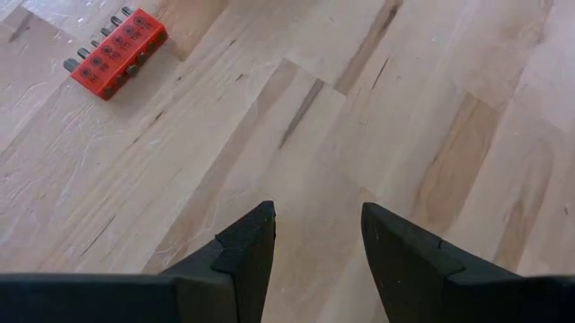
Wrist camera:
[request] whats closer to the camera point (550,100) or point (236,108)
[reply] point (236,108)
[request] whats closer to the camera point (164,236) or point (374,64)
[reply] point (164,236)
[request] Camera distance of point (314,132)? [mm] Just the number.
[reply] 161
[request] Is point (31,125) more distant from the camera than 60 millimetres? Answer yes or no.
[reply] yes
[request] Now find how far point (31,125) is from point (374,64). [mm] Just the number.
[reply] 186
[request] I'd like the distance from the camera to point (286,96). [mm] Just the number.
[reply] 163
